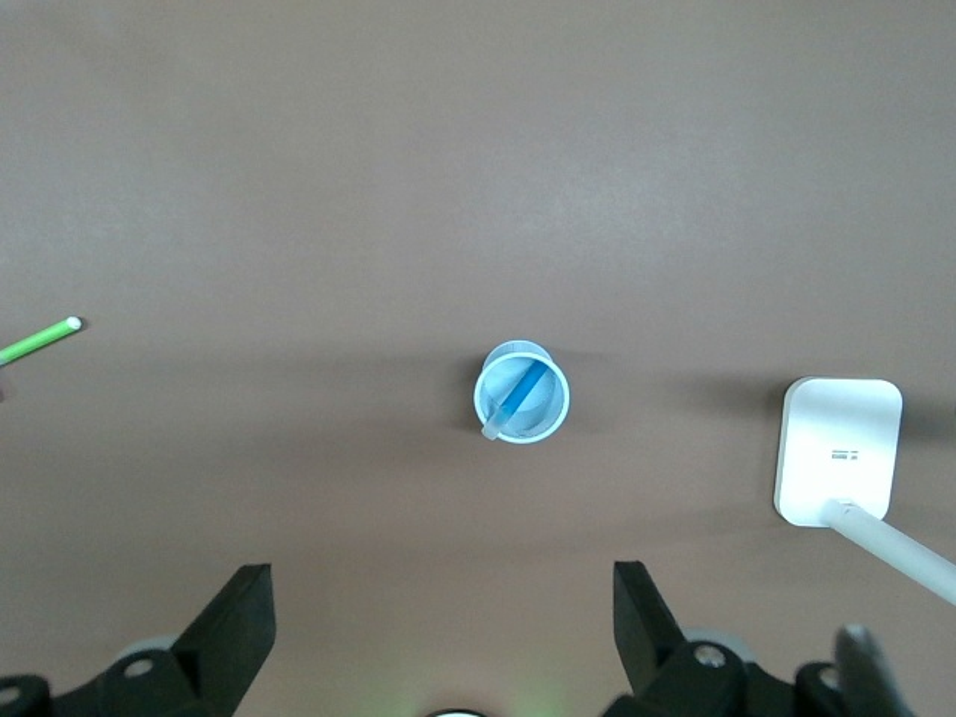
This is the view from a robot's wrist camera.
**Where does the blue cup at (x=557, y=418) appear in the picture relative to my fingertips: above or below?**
In the picture, the blue cup at (x=557, y=418) is above the fingertips.

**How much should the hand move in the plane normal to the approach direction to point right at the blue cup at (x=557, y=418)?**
It's 3.4 in right and 1.6 in down.

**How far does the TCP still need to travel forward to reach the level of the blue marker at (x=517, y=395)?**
16.8 in forward.

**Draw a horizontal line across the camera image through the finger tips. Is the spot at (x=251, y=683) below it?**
Yes.

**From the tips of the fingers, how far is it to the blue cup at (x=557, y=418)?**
About 15.7 in straight-line.

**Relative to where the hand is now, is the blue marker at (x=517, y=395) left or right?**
It's right for the blue marker at (x=517, y=395).

